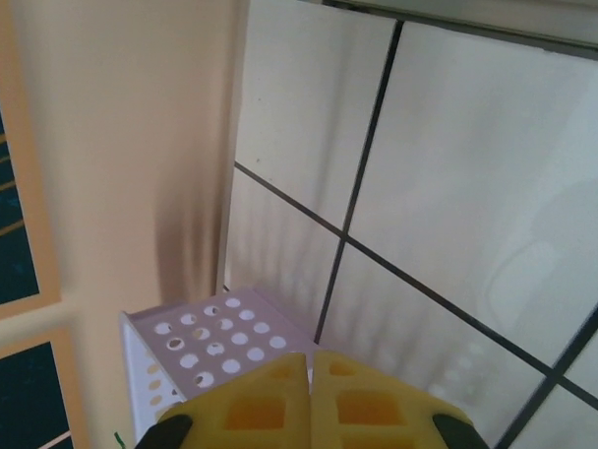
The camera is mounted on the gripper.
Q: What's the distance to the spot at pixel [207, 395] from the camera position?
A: 7.0 cm.
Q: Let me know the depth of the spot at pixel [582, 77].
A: 11.1 cm.
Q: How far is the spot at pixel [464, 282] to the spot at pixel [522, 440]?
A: 6.3 cm.
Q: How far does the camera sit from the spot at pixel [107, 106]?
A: 22.0 cm.
